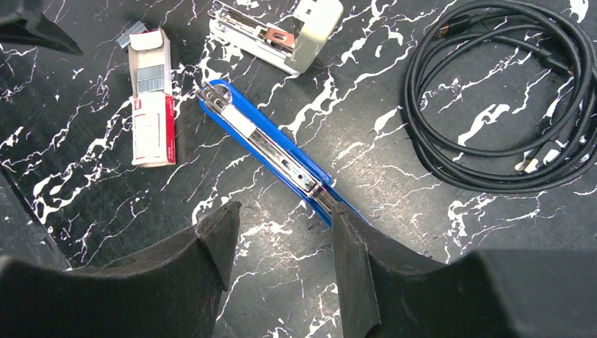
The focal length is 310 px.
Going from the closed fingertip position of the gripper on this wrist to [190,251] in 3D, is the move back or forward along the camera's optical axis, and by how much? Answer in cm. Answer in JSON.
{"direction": "back", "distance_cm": 6.4}

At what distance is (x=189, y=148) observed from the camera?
0.992ft

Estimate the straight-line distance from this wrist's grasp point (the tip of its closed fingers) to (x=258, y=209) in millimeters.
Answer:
146

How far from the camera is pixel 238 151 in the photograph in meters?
0.295

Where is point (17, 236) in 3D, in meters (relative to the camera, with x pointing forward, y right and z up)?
(0.329, -0.306, -0.070)

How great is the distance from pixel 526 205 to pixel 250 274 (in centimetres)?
25.2

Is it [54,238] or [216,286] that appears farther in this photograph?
[54,238]

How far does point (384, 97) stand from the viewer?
0.911 feet

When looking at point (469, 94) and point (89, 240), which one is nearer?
point (469, 94)

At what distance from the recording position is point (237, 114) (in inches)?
10.53

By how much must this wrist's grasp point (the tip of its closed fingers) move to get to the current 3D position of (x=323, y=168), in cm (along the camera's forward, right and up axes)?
(13.4, 3.0, 2.1)

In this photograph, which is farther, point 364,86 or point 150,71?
point 150,71

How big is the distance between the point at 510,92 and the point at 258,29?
22.7cm

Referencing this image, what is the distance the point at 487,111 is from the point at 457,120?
2.6 centimetres

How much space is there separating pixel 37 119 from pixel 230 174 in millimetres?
229

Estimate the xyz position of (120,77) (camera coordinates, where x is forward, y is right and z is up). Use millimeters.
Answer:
(316, -186, 98)

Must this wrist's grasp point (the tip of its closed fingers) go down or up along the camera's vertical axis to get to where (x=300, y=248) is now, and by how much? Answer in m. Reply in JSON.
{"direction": "down", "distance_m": 0.054}

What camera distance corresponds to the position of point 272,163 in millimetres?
257

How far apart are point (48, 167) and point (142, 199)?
0.381 feet

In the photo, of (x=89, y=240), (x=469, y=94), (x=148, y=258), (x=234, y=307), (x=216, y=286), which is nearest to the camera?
(x=148, y=258)

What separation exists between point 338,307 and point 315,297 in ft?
0.072

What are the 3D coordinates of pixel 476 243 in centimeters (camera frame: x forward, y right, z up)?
(26.2, 15.4, -6.2)

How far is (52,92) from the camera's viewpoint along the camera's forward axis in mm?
327

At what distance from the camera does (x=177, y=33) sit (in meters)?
0.309

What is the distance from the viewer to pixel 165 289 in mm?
66

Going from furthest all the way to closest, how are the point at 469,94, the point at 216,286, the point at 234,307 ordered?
the point at 234,307 → the point at 469,94 → the point at 216,286

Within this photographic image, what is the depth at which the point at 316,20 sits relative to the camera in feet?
0.569
